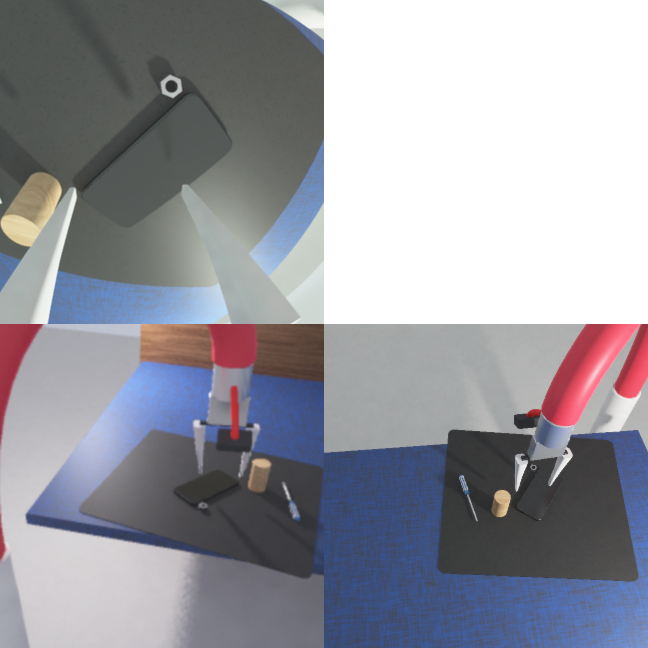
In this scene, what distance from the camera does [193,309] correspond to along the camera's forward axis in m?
0.400

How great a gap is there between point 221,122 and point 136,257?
20.2 centimetres

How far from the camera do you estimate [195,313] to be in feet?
1.374

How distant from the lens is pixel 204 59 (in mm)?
151

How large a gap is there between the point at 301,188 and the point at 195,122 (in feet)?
0.714

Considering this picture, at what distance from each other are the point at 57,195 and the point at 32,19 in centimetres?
16.4

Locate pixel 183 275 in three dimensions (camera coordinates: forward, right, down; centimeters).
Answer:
(29.6, 4.4, 18.6)

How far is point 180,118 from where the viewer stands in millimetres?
162

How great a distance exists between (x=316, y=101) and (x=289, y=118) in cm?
5.4

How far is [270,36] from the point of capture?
0.149 m

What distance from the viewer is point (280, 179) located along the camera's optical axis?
23.1 centimetres

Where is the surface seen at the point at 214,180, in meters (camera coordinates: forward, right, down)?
(0.209, 0.056, 0.019)

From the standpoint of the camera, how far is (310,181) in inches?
9.89

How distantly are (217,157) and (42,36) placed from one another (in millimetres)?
186

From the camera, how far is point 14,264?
0.237 m

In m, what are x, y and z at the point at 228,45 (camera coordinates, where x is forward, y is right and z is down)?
(0.148, 0.063, -0.098)

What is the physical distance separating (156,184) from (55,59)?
0.142 metres

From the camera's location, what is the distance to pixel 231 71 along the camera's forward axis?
0.159 meters
